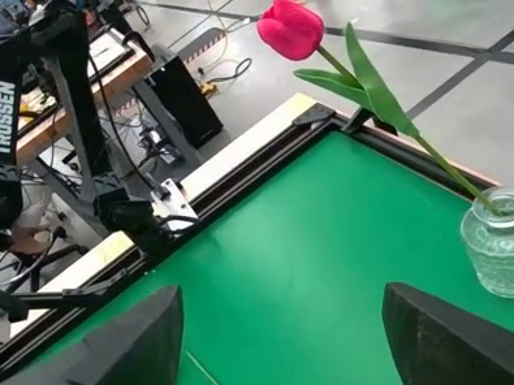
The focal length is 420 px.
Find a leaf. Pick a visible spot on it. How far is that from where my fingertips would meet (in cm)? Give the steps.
Where the fingertips would meet: at (278, 305), depth ≈ 10.9 cm
Leaf: at (324, 78), depth ≈ 33.1 cm
Ahead = object depth − fingertip depth = 33.1 − 10.9 = 22.2 cm
Right of the fingertips ≈ 5.8 cm
Down from the fingertips ≈ -14.0 cm
Total distance = √(ahead² + right² + down²) = √(22.2² + 5.8² + (-14.0)²) = 26.9 cm
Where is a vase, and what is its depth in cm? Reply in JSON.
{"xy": [509, 236], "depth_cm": 35.9}
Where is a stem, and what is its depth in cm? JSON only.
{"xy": [445, 164], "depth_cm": 35.1}
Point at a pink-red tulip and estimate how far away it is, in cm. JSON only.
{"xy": [289, 25], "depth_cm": 30.4}
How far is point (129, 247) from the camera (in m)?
0.795
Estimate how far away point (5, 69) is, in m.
0.526
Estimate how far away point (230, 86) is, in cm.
344.6
